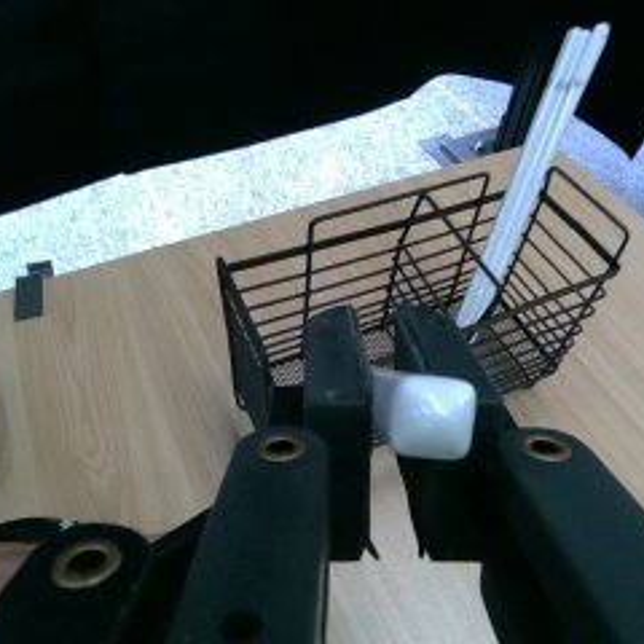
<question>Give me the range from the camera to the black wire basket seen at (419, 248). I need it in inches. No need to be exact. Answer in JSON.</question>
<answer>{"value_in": 20}</answer>
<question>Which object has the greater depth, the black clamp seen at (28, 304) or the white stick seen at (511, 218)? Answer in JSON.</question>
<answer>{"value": "black clamp"}</answer>
